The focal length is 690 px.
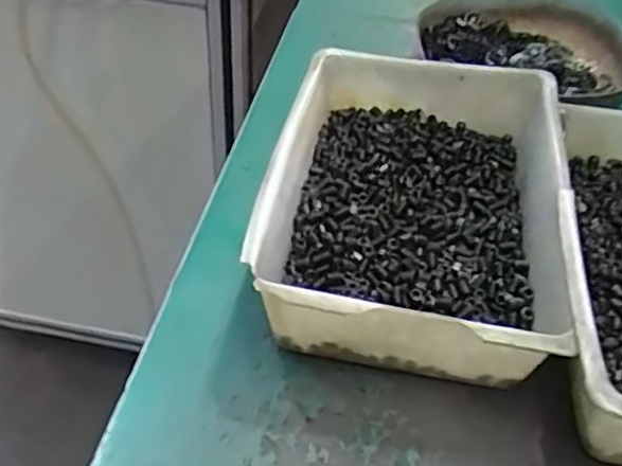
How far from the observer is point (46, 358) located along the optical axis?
1.177 meters

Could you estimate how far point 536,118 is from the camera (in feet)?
1.252

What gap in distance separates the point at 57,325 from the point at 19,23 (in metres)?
0.512

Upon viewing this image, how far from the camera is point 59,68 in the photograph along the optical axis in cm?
73.6

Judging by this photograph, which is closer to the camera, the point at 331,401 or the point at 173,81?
the point at 331,401

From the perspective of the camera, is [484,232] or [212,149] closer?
[484,232]

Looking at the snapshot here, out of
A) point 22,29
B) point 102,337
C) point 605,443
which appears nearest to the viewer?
point 605,443

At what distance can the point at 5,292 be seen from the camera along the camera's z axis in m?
1.018

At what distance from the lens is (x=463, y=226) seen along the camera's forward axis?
1.153 ft

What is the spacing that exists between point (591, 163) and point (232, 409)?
9.11 inches

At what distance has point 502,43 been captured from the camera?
49.2cm

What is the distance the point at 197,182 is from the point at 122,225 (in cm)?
10.9

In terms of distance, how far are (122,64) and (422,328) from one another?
567mm

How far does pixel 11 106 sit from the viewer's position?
2.583 ft

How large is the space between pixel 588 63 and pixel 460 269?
235 mm

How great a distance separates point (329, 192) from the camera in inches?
13.81

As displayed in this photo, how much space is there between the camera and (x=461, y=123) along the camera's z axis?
408mm

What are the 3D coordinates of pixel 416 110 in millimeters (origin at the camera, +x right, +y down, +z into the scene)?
(63, -73, 411)

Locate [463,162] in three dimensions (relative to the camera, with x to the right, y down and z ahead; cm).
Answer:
(8.7, -4.0, 39.2)

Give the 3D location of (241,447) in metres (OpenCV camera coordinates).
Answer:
(-0.028, 0.087, 0.279)

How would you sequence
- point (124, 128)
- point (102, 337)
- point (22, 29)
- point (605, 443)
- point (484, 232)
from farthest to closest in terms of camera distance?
point (102, 337)
point (124, 128)
point (22, 29)
point (484, 232)
point (605, 443)

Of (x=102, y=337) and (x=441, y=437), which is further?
(x=102, y=337)

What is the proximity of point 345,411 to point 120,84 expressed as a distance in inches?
22.07
